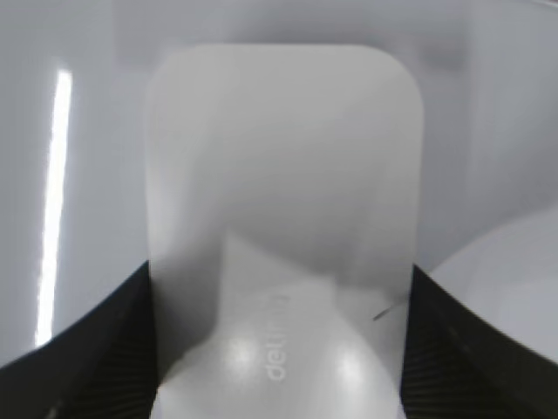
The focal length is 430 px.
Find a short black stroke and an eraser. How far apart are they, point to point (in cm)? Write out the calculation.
Short black stroke: pixel (384, 312), depth ≈ 10.0 cm
Eraser: pixel (282, 218), depth ≈ 9.5 cm
Difference across the image ≈ 3.2 cm
Depth difference = 10.0 − 9.5 = 0.5 cm
Total distance = √(difference across the image² + depth difference²) = √(3.2² + 0.5²) = 3.2 cm
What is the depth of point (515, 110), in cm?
11.2
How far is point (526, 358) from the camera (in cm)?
7.2
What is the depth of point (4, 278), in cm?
14.3
